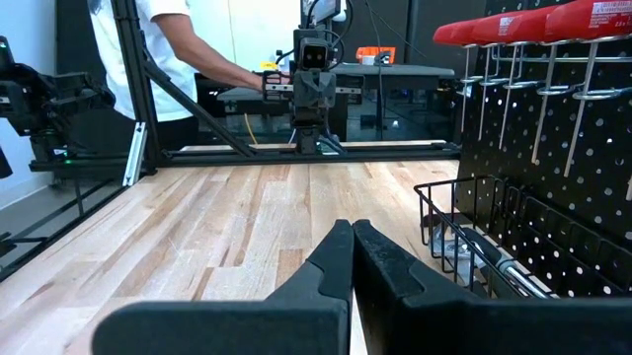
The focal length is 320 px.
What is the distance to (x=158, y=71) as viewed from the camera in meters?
0.677

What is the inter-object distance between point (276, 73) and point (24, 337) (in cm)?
47.6

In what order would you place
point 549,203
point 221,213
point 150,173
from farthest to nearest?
point 150,173, point 221,213, point 549,203

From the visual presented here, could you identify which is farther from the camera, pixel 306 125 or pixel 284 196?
pixel 306 125

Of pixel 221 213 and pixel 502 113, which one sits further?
pixel 221 213

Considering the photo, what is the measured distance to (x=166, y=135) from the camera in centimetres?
77.9

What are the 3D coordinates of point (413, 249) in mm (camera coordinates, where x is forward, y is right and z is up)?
(419, 120, -94)

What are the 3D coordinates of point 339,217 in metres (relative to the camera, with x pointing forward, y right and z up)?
(0.506, 0.027, -0.062)

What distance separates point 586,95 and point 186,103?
69.4 centimetres

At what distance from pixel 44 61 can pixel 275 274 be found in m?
2.772

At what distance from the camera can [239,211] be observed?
1.738 feet

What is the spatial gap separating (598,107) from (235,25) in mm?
3051

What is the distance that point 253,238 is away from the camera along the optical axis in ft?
1.486

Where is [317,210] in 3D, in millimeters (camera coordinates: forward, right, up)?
(530, -8, -54)

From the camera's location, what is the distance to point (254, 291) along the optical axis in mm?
349

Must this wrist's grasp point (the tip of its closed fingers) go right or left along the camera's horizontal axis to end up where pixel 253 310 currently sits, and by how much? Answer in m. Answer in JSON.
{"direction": "left", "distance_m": 0.018}

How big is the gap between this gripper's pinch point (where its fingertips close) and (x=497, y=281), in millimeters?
259

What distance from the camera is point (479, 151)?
1.379 feet

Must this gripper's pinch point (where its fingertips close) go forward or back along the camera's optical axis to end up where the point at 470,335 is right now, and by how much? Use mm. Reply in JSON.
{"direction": "back", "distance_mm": 73}

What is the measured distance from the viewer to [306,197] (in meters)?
0.577

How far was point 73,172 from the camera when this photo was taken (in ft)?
2.431

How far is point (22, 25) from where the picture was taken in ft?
6.704

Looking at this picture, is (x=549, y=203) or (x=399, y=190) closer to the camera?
(x=549, y=203)

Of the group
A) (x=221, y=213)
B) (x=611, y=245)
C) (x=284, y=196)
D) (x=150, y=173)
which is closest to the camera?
(x=611, y=245)

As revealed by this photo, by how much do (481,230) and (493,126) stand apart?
0.138 metres

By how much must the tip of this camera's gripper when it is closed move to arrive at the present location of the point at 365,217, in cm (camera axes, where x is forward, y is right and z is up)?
(39.6, 5.9, -4.4)

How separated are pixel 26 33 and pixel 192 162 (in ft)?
7.469
